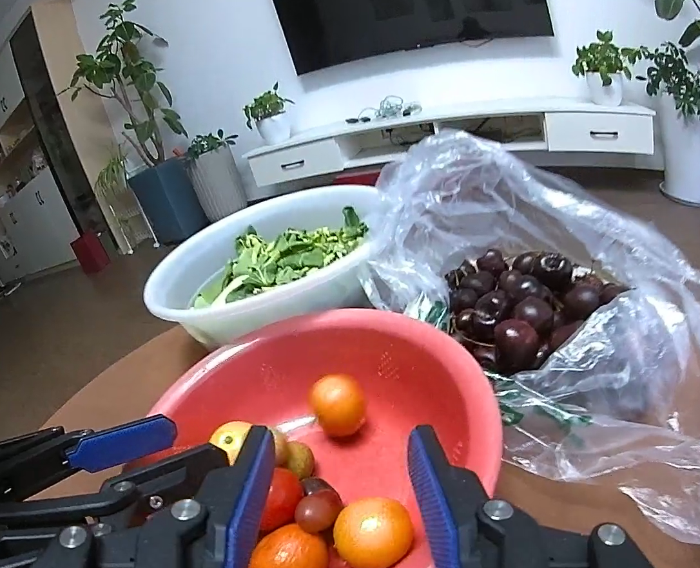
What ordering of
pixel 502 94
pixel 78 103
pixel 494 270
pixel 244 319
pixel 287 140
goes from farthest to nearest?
pixel 78 103 → pixel 287 140 → pixel 502 94 → pixel 494 270 → pixel 244 319

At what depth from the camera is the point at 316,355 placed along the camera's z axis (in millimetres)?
251

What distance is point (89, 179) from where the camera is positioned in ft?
7.919

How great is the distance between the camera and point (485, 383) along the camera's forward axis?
16.8 cm

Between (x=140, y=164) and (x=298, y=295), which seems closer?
(x=298, y=295)

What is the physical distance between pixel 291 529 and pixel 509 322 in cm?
16.4

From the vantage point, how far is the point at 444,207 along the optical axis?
0.245m

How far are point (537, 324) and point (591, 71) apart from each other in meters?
1.720

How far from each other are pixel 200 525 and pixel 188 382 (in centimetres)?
17.7

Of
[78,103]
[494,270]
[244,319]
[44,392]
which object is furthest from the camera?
[78,103]

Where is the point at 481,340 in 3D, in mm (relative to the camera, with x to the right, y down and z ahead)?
(82, 34, 235)

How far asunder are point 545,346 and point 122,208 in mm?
2998

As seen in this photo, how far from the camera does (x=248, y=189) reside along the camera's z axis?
2.403 m

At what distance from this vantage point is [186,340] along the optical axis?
0.390 meters

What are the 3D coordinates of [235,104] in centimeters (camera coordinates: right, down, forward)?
(-66.6, -109.6, 212.5)

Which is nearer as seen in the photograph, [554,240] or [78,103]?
[554,240]

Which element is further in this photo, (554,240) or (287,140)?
(287,140)

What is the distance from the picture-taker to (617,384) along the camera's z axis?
0.172m

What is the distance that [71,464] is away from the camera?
0.138 meters

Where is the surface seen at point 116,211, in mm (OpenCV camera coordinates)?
(-1726, -592, 2552)

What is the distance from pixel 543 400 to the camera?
17.6 cm

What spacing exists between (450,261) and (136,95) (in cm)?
267.3

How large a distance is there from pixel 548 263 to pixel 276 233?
286 mm
